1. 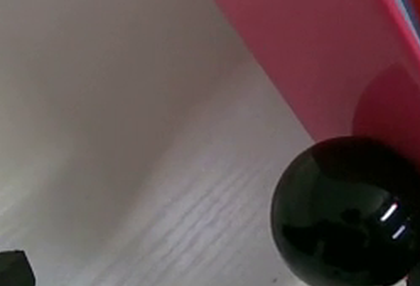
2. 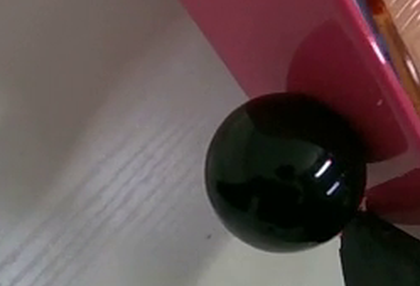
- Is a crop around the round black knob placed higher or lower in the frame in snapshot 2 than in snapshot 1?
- Higher.
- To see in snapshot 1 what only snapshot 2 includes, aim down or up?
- Down.
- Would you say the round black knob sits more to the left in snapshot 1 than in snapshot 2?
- No.
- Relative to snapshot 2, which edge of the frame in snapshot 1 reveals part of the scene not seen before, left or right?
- Left.
